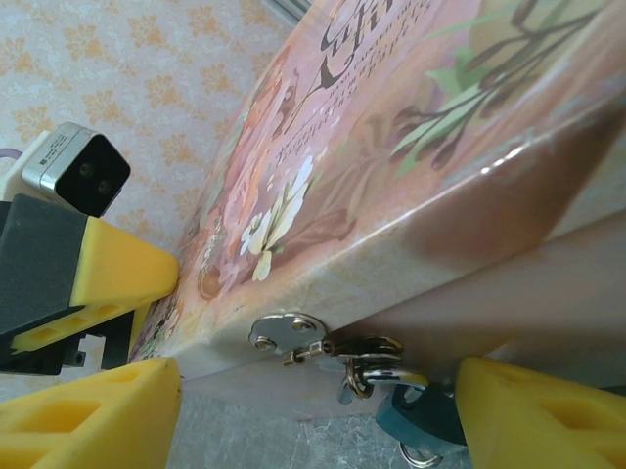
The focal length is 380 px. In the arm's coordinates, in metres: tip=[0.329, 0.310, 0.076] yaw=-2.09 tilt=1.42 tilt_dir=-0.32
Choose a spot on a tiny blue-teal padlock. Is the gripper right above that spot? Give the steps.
Tiny blue-teal padlock: pixel (419, 415)
Where the gripper would land: (318, 375)
Error right in the image ≈ 0.000 m
Error up in the image ≈ 0.000 m
Image right, in the arm's axes = (cos(yaw), sin(yaw)) = (cos(-2.09), sin(-2.09)) = (-0.496, -0.868)
Image up, in the arm's axes = (-sin(yaw), cos(yaw)) = (0.868, -0.496)
Move = error right × image right + error up × image up = 0.000 × (-0.496, -0.868) + 0.000 × (0.868, -0.496) = (0.000, 0.000) m
Goal = tip + move = (0.329, 0.310) + (0.000, 0.000) = (0.329, 0.310) m
Distance to move = √(0.000² + 0.000²) = 0.000 m
Lined up (within 0.02 m)? 0.000 < 0.02, so yes
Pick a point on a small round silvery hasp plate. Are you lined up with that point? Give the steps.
Small round silvery hasp plate: pixel (288, 331)
Where the gripper would land: (318, 375)
Error right in the image ≈ 0.011 m (as if seen from straight overhead; perspective puts the point's pixel left of the landing spot)
Error up in the image ≈ -0.001 m
Image right, in the arm's axes = (cos(yaw), sin(yaw)) = (cos(-2.09), sin(-2.09)) = (-0.496, -0.868)
Image up, in the arm's axes = (-sin(yaw), cos(yaw)) = (0.868, -0.496)
Move = error right × image right + error up × image up = 0.011 × (-0.496, -0.868) + (-0.001) × (0.868, -0.496) = (-0.006, -0.009) m
Goal = tip + move = (0.329, 0.310) + (-0.006, -0.009) = (0.323, 0.301) m
Distance to move = √((-0.006)² + (-0.009)²) = 0.011 m
Lined up (within 0.02 m)? 0.011 < 0.02, so yes
